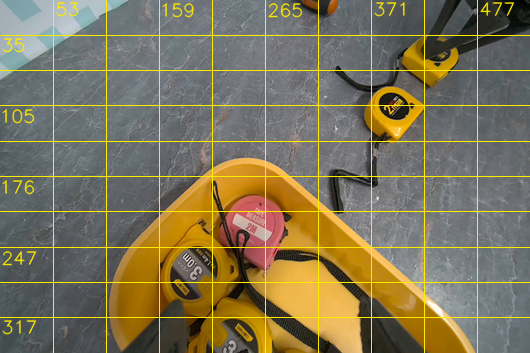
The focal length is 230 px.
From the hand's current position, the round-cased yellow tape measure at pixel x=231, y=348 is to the left.
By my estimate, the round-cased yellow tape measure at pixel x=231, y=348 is 0.174 meters from the camera.
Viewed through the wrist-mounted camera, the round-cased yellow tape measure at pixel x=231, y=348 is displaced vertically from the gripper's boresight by 0.095 meters down.
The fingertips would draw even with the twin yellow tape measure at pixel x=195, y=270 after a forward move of 0.081 meters.
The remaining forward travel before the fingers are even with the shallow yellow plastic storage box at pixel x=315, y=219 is 0.101 meters.
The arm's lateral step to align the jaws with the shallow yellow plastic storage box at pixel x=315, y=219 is 0.039 meters right.
